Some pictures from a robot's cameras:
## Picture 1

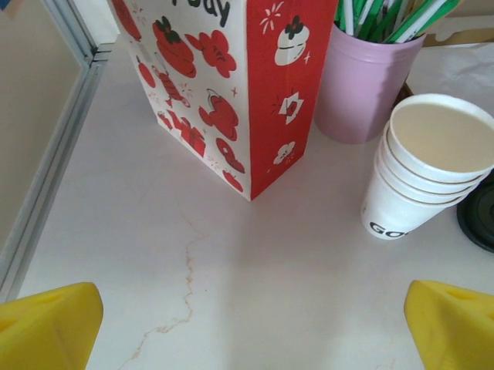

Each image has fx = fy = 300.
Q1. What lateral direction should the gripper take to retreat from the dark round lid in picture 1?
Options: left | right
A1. left

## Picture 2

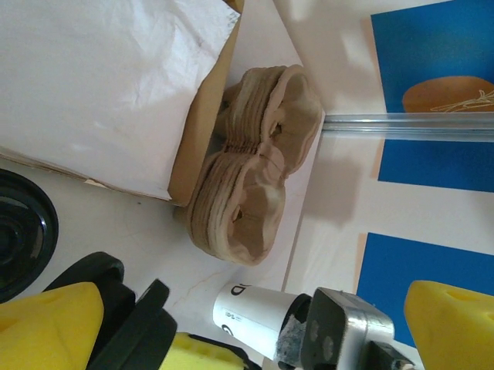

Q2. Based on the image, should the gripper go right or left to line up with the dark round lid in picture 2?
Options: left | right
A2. left

